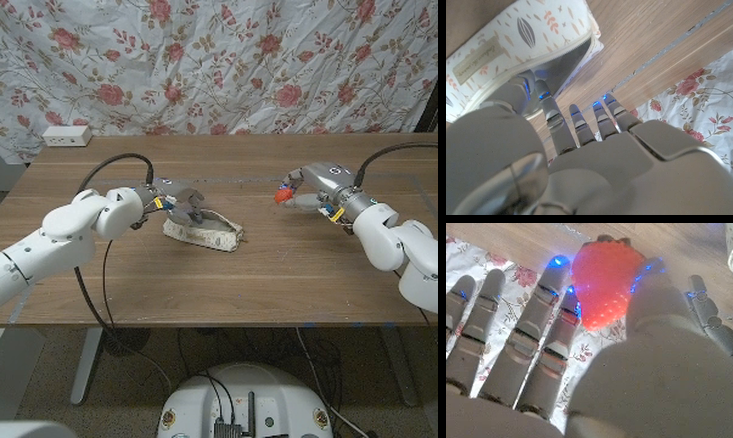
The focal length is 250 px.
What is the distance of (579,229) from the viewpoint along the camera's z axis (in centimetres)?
38.1

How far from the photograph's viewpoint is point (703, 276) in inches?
18.91

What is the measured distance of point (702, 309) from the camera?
0.347 metres

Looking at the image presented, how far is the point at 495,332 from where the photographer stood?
57.1 centimetres

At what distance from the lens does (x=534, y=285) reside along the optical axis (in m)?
0.639

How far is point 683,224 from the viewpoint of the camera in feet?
1.097

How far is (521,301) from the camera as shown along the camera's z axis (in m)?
0.614

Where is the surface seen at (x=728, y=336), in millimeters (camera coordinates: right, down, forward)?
(144, 7, 340)

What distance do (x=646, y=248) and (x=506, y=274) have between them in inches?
13.10

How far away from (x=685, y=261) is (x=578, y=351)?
361mm

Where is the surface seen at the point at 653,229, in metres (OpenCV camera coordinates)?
(0.072, -0.115, 0.354)

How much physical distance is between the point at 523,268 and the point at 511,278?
1.57 inches

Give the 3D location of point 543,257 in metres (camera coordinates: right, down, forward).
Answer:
(-0.097, -0.140, 0.521)

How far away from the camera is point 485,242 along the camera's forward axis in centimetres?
50.1

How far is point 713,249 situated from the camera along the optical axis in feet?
1.256
